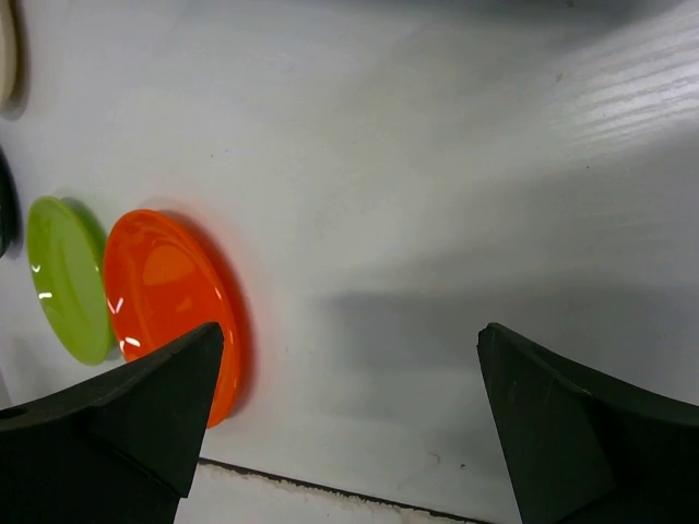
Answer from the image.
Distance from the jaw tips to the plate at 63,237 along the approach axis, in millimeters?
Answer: Still 186 millimeters.
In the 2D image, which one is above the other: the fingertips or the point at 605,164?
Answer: In the 2D image, the point at 605,164 is above the fingertips.
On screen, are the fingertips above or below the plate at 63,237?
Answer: The fingertips appear below the plate at 63,237 in the photo.
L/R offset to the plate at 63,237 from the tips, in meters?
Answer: Maybe 0.254 meters to the left.
